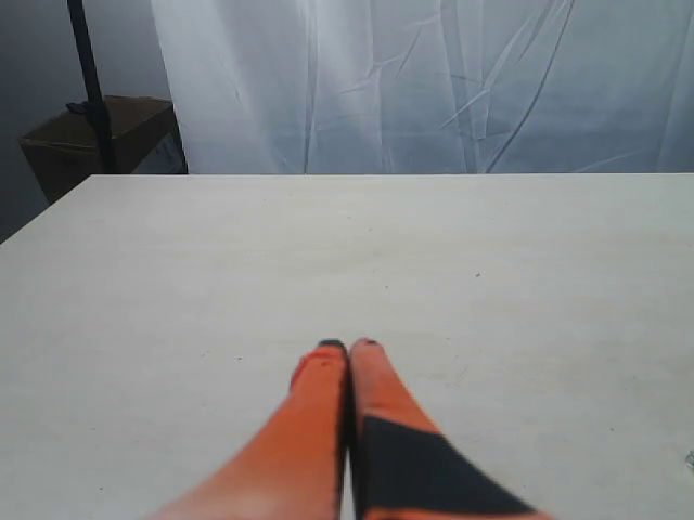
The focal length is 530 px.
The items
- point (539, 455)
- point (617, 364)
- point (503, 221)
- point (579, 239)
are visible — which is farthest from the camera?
point (503, 221)

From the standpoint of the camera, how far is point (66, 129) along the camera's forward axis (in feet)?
2.893

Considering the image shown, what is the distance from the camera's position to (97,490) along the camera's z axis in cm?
31.2

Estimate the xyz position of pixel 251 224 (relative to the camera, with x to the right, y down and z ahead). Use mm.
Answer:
(-105, -13, 591)

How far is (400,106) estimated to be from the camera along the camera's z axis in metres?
0.791

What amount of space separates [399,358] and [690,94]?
24.45 inches

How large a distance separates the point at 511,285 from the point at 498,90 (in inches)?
15.60

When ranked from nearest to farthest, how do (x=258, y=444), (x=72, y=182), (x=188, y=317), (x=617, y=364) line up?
(x=258, y=444) → (x=617, y=364) → (x=188, y=317) → (x=72, y=182)

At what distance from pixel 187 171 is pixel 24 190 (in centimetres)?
39.6

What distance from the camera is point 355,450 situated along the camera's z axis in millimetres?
100

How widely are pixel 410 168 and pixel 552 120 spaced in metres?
0.216

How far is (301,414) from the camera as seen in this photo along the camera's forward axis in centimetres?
8.4

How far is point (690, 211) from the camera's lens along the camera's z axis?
58.1 cm

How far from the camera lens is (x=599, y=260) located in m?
0.504

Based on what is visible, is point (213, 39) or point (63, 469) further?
point (213, 39)

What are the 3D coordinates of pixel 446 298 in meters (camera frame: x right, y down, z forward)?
(0.087, 0.054, 0.460)

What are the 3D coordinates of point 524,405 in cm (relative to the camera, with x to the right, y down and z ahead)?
(11.8, 11.2, 35.5)

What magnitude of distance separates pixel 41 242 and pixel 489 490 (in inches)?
24.01

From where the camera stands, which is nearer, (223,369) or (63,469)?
(63,469)

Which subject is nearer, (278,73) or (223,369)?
(223,369)

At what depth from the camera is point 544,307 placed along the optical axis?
1.460 feet

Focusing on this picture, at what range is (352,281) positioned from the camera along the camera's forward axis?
488 mm

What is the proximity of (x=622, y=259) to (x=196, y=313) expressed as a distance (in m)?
0.392
